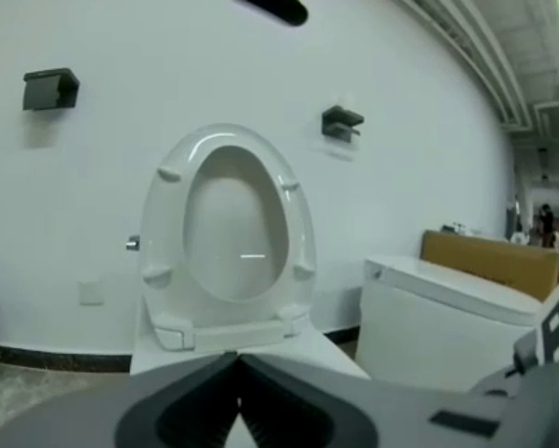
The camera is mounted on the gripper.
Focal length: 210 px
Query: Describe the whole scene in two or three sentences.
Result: A white toilet with its seat raised stands against a plain white wall, with two dark holders mounted on the wall on either side above it. To the right are another white toilet-like fixture and a brown cardboard box, with an open space receding into the background. Dark gripper fingers show at the bottom of the view.
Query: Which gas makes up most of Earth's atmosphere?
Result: Nitrogen
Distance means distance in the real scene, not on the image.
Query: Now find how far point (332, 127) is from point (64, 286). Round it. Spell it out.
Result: One hundred twenty-three centimetres.
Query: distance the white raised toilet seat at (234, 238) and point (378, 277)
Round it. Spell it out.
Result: Sixty-six centimetres.
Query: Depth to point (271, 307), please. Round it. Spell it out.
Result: Forty centimetres.
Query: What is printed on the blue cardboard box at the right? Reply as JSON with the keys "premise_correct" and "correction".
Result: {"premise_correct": false, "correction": "The cardboard box at the right is brown, not blue."}
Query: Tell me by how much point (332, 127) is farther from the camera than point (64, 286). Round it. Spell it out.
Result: Forty-four centimetres.
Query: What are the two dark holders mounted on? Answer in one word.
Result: Wall
